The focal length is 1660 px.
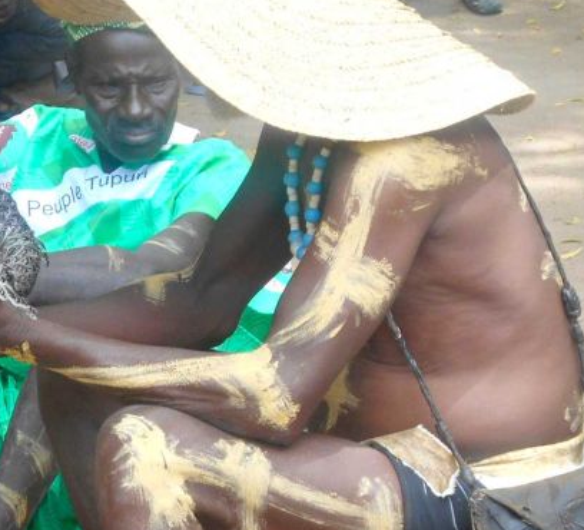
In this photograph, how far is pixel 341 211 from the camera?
2408 millimetres

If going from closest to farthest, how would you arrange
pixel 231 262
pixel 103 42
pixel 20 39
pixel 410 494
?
1. pixel 410 494
2. pixel 231 262
3. pixel 103 42
4. pixel 20 39

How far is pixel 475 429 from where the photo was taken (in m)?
2.56

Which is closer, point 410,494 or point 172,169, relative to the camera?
point 410,494

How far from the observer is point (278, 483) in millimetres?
2374

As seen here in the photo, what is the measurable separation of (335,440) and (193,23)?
2.15 feet

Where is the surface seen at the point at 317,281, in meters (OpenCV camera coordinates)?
(0.04, 0.02, 2.39)

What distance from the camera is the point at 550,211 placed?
5950 millimetres

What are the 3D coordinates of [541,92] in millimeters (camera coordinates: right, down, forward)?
(1080, -745, 7334)

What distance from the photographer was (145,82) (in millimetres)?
3488

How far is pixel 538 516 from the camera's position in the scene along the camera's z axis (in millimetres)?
2466

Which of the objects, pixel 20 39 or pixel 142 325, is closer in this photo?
pixel 142 325

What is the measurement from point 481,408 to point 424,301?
19cm

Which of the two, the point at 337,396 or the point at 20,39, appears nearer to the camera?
the point at 337,396

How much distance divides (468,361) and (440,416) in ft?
0.31

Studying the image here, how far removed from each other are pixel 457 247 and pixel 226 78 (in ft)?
1.41

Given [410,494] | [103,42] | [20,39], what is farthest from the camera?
[20,39]

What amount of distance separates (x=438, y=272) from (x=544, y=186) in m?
3.77

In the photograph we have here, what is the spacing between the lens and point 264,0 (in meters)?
2.50

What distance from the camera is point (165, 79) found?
3508 mm

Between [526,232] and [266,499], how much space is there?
0.59 m

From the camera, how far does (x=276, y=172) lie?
275 centimetres

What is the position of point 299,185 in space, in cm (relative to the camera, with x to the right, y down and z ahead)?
(1, -12, 259)
